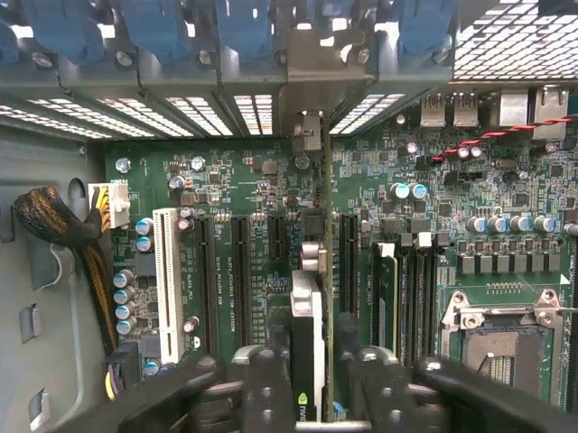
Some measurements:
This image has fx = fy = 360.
closer: the gpu at (308, 325) or the CPU socket at (500, 343): The gpu.
the CPU socket at (500, 343) / the gpu at (308, 325) distance: 14.9cm.
the spot at pixel (95, 180) depth (from camera): 20.0cm.
camera range to the spot at pixel (271, 151): 20.1cm.
distance camera to the spot at pixel (422, 383): 9.5cm.
the spot at pixel (569, 265) depth (from camera): 21.3cm.
the spot at pixel (95, 180) distance from the spot at pixel (364, 183): 15.3cm.
measured depth of the spot at pixel (364, 183): 20.4cm.
